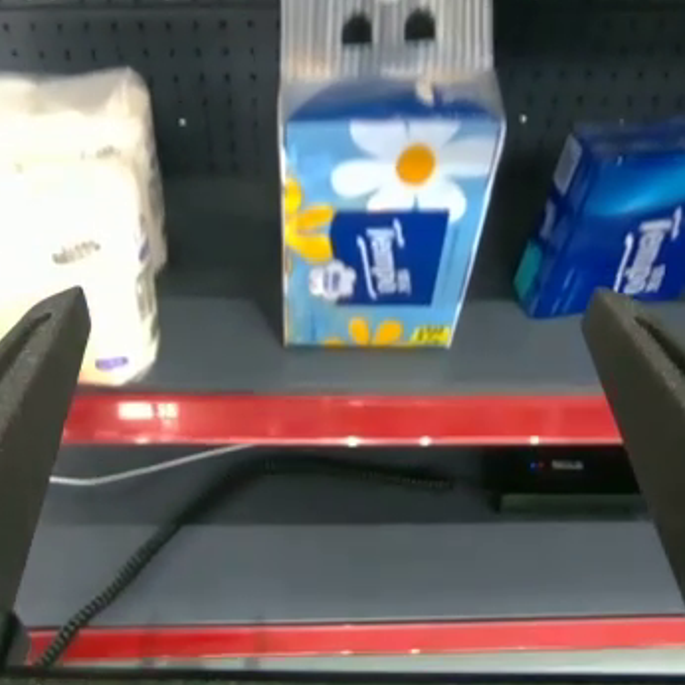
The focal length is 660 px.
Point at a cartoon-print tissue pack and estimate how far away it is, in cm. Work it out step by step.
Position in the image: (392, 115)
Edge pixels: (282, 161), (495, 161)
Span in the image = 495 - 282 = 213 px
Actual span ≈ 13.1 cm
Depth = focal length × actual span / span in the image = 660 × 13.1 / 213 = 40.6 cm
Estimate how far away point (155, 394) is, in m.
0.495
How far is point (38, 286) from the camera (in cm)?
43.0
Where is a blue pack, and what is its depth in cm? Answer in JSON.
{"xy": [652, 181], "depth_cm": 45.8}
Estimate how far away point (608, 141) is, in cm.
45.5
